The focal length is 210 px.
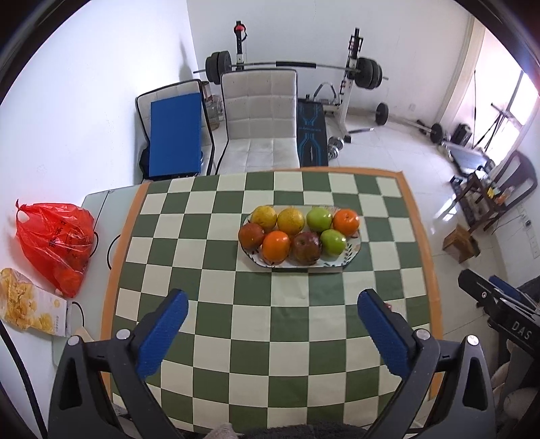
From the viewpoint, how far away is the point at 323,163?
145.1cm

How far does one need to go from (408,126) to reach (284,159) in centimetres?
222.9

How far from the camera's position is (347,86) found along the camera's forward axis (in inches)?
59.23

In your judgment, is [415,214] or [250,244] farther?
[415,214]

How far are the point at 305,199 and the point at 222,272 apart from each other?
27.8cm

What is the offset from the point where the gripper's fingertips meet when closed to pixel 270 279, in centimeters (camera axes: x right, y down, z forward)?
(-0.2, 7.4, 30.5)

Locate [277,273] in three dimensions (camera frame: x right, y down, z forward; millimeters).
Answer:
(14, 96, 442)

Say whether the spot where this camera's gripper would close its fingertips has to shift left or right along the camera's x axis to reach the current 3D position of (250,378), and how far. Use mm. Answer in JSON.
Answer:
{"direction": "left", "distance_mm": 42}

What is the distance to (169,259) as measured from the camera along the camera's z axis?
45.9 centimetres

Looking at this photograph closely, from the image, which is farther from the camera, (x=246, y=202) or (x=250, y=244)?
(x=246, y=202)

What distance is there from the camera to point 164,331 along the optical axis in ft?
0.263

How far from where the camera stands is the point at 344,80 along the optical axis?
147.7 centimetres

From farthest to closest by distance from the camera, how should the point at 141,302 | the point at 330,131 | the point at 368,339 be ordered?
the point at 330,131
the point at 141,302
the point at 368,339

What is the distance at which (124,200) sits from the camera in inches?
21.86

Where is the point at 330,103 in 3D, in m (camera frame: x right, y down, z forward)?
(0.618, -1.321, 1.831)

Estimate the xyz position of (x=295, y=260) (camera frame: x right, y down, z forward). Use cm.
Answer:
(5.0, 6.7, 43.5)

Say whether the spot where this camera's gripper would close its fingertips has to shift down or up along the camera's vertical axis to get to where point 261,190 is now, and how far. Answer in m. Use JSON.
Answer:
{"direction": "up", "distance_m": 0.138}

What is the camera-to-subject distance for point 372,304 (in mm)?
91

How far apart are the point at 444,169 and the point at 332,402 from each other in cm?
250.0

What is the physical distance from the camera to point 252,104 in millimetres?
954

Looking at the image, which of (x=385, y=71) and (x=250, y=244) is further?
(x=385, y=71)

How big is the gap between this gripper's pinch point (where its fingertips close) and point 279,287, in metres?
0.310

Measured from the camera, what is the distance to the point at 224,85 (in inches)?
33.53

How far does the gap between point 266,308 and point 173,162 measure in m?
0.878

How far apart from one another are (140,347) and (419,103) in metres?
2.991

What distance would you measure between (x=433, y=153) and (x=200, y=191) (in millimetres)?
2571

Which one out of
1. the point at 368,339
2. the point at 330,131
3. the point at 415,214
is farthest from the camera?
the point at 330,131
